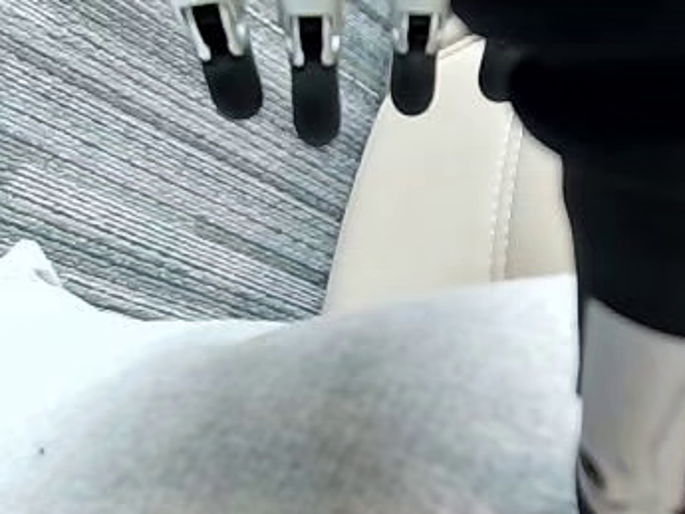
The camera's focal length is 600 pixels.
Question: I'd like the distance from the camera to the surface at x=217, y=52.
Answer: 6.5 inches

Question: what depth is the surface at x=584, y=491 at
Answer: 3.1 inches

Question: Depth estimate for the surface at x=666, y=403, please.
Answer: 2.4 inches

Question: How far does the surface at x=0, y=2 sit from the surface at x=217, y=52?
Answer: 11.3 inches

Question: how far away is the surface at x=132, y=143 from the camera in this shot
Answer: 16.1 inches

